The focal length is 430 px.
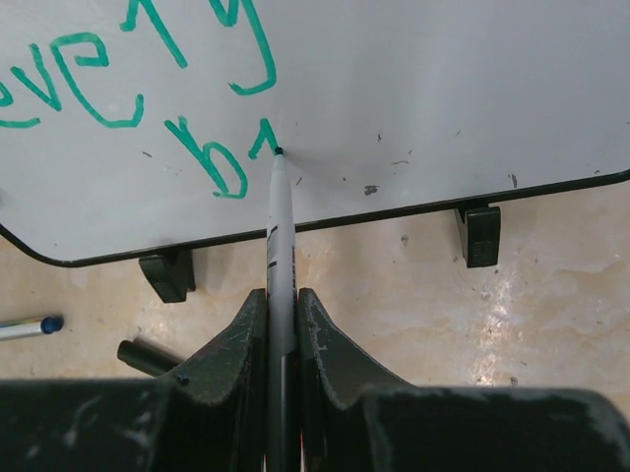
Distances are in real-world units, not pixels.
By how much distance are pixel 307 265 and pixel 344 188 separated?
55 mm

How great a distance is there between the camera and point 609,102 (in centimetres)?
15.3

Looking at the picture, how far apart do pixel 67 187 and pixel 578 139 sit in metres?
0.211

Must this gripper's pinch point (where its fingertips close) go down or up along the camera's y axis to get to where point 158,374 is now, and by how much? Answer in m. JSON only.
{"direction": "down", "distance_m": 0.057}

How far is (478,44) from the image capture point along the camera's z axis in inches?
5.35

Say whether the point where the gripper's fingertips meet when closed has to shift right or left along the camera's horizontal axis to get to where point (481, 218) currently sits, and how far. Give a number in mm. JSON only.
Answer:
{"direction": "right", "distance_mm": 78}

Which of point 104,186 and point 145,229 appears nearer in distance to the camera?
point 104,186

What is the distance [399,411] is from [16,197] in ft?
0.693

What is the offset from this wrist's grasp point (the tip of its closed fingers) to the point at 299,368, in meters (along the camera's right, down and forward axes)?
(0.007, 0.008, -0.052)

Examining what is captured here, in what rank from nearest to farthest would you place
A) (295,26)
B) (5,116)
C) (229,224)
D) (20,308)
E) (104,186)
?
(295,26) < (5,116) < (104,186) < (229,224) < (20,308)

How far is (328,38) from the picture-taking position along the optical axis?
13.4cm

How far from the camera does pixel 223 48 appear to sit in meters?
0.137

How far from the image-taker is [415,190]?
0.186 meters

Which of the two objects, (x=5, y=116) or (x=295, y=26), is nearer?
(x=295, y=26)

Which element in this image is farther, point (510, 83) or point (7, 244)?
point (7, 244)

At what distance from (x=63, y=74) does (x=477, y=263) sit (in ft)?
0.584

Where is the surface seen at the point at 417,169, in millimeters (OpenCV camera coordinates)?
(42, -27, 177)

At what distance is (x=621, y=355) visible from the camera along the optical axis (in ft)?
0.641

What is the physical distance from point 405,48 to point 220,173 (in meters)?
0.087

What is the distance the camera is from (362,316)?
218 millimetres

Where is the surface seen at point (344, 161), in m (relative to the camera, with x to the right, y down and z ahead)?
(0.012, -0.030, 0.174)

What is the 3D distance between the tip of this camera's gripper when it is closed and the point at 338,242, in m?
0.077

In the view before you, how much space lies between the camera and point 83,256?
22.1 cm

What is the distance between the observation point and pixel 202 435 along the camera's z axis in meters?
0.035

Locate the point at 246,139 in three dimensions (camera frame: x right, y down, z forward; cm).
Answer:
(-2.7, -3.8, 16.5)

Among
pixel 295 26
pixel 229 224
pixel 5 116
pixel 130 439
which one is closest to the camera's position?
pixel 130 439

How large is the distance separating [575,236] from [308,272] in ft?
0.416
